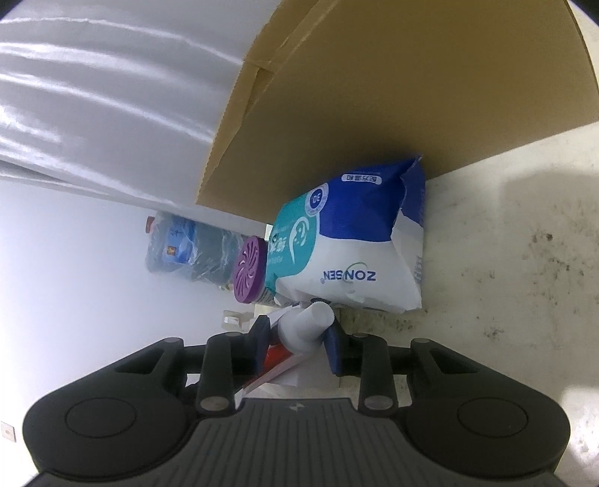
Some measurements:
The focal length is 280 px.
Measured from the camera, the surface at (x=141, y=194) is 0.826 m away.
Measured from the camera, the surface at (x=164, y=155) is 0.613 m away.
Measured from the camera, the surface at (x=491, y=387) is 0.054 m away.
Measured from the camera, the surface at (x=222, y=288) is 1.248 m away.
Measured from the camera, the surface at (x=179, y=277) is 1.133 m away.
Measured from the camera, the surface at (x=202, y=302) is 1.185 m away.
